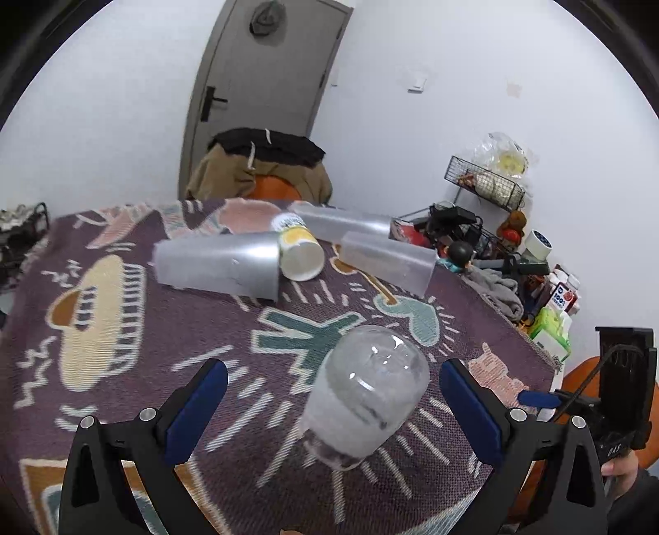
> Work out how much farther the surface at (408, 161) lies from the camera than the patterned purple cloth @ (123, 288) does. Report lengths in mm.
805
> For this image, determine the depth of the grey door @ (263, 82). Report lengths in mm.
1205
> Farther one, the small yellow-labelled paper cup @ (298, 246) or the silvery frosted cup @ (218, 268)?
small yellow-labelled paper cup
> Give the depth of the surface at (514, 303) relative to the camera. Report lengths in mm.
447
